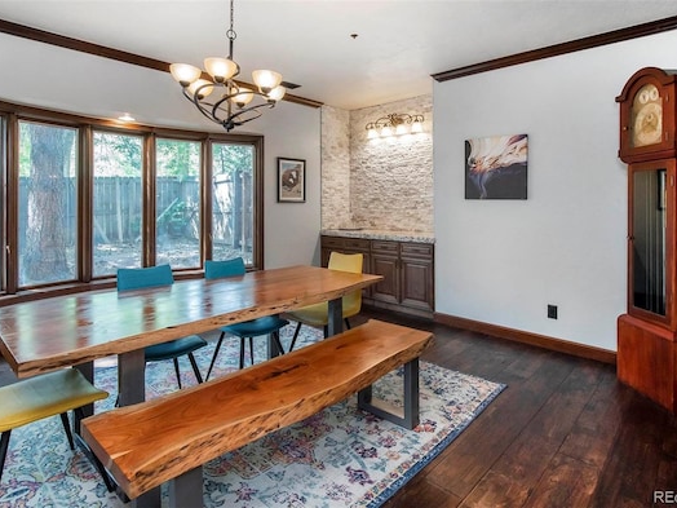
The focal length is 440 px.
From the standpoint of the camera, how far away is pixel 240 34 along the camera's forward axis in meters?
3.62

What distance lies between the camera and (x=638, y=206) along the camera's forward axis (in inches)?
130

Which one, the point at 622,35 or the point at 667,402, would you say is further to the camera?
the point at 622,35

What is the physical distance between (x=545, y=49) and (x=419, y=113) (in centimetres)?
186

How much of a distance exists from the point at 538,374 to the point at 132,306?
3.02 meters

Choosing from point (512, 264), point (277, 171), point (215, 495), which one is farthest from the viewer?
point (277, 171)

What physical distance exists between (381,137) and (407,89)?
82cm

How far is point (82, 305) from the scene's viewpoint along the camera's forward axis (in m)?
2.43

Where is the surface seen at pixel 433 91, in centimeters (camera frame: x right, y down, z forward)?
(103, -178, 485)

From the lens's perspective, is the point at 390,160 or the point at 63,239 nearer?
the point at 63,239

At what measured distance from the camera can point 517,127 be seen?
14.0 feet

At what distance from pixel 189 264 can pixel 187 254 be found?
0.40ft

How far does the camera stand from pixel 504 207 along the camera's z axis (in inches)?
174

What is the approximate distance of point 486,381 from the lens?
3.37 m

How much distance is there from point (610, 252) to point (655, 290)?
0.68 meters

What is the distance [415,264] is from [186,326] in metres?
3.52

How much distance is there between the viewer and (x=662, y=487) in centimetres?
212

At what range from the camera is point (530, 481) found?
2175 mm

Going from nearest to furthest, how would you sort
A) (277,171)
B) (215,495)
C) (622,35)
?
(215,495), (622,35), (277,171)

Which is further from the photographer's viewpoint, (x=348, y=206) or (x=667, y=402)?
(x=348, y=206)

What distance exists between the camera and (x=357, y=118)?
252 inches

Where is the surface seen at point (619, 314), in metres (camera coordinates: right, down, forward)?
(2.33, 0.50, 3.74)

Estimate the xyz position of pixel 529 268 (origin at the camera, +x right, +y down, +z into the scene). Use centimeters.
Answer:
(182, 14, 427)
